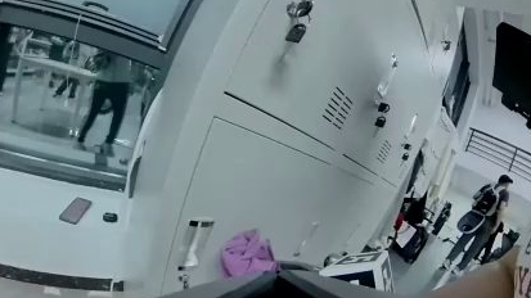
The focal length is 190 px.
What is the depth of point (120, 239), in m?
0.634
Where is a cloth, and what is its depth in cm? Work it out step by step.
Pixel: (246, 253)
Opposite edges: (220, 260), (271, 248)
Apparent span = √((271 − 220)² + (260 − 248)²) = 52 px
Real span ≈ 7.3 cm
Depth = focal length × real span / apparent span = 190 × 7.3 / 52 = 26.7 cm
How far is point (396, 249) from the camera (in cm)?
206.5
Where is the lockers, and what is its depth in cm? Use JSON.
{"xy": [287, 94], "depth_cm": 26.7}
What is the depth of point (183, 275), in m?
0.300
